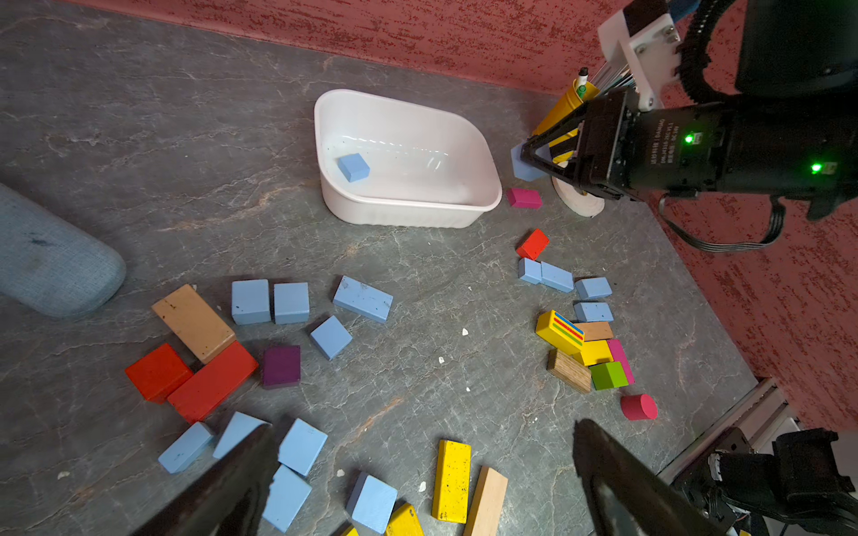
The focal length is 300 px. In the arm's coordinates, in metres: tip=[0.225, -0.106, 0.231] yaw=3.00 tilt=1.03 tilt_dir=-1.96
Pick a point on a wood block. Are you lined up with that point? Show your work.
Wood block: pixel (186, 313)
Spot straight below the gripper: (334, 444)
Offset right in the image: about -0.136 m
Offset up in the image: about 0.088 m
Image right, in the arm's axes = (cos(yaw), sin(yaw)) = (cos(3.00), sin(3.00)) = (-0.990, 0.141)
Image up, in the arm's axes = (-sin(yaw), cos(yaw)) = (-0.141, -0.990)
Move = offset right * image right + offset up * image up = -0.136 * (-0.990, 0.141) + 0.088 * (-0.141, -0.990) = (0.122, -0.106) m
New position = tip + move = (0.225, -0.106) + (0.122, -0.106) = (0.347, -0.212) m
Length of the move = sqrt(0.122^2 + (-0.106)^2) = 0.162 m
Lined up (within 0.02 m)? 0.162 >= 0.02, so no
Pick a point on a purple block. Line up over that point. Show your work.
Purple block: pixel (281, 362)
Spot straight below the gripper: (334, 444)
Offset right in the image: about -0.057 m
Offset up in the image: about 0.059 m
Image right, in the arm's axes = (cos(yaw), sin(yaw)) = (cos(3.00), sin(3.00)) = (-0.990, 0.141)
Image up, in the arm's axes = (-sin(yaw), cos(yaw)) = (-0.141, -0.990)
Move = offset right * image right + offset up * image up = -0.057 * (-0.990, 0.141) + 0.059 * (-0.141, -0.990) = (0.048, -0.066) m
New position = tip + move = (0.225, -0.106) + (0.048, -0.066) = (0.273, -0.172) m
Length of the move = sqrt(0.048^2 + (-0.066)^2) = 0.082 m
Already lined up (within 0.02 m)? 0.082 >= 0.02, so no
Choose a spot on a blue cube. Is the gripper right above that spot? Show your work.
Blue cube: pixel (290, 293)
Spot straight below the gripper: (334, 444)
Offset right in the image: about -0.061 m
Offset up in the image: about 0.118 m
Image right, in the arm's axes = (cos(yaw), sin(yaw)) = (cos(3.00), sin(3.00)) = (-0.990, 0.141)
Image up, in the arm's axes = (-sin(yaw), cos(yaw)) = (-0.141, -0.990)
Move = offset right * image right + offset up * image up = -0.061 * (-0.990, 0.141) + 0.118 * (-0.141, -0.990) = (0.044, -0.125) m
New position = tip + move = (0.225, -0.106) + (0.044, -0.125) = (0.269, -0.231) m
Length of the move = sqrt(0.044^2 + (-0.125)^2) = 0.133 m
Lined up (within 0.02 m)? 0.133 >= 0.02, so no
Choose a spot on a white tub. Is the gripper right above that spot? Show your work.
White tub: pixel (433, 183)
Spot straight below the gripper: (334, 444)
Offset right in the image: about 0.101 m
Offset up in the image: about 0.328 m
Image right, in the arm's axes = (cos(yaw), sin(yaw)) = (cos(3.00), sin(3.00)) = (-0.990, 0.141)
Image up, in the arm's axes = (-sin(yaw), cos(yaw)) = (-0.141, -0.990)
Move = offset right * image right + offset up * image up = 0.101 * (-0.990, 0.141) + 0.328 * (-0.141, -0.990) = (-0.146, -0.310) m
New position = tip + move = (0.225, -0.106) + (-0.146, -0.310) = (0.079, -0.416) m
Length of the move = sqrt((-0.146)^2 + (-0.310)^2) = 0.343 m
Lined up (within 0.02 m)? 0.343 >= 0.02, so no
